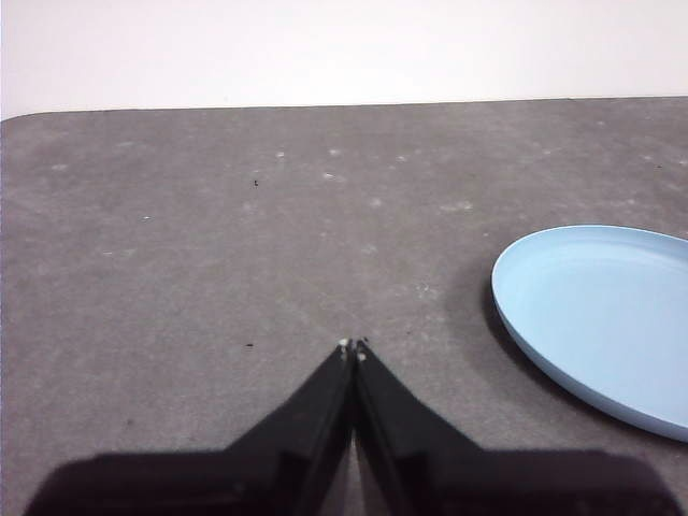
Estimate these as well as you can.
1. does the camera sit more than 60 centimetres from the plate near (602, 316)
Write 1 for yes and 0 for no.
0
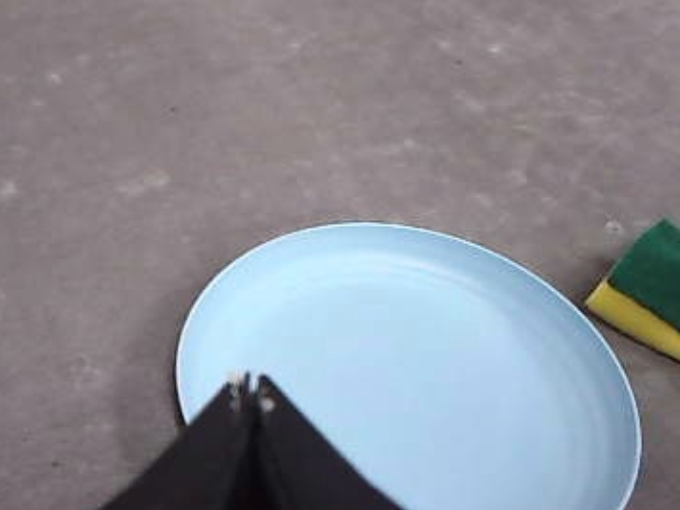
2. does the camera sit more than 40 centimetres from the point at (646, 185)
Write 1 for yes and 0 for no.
1
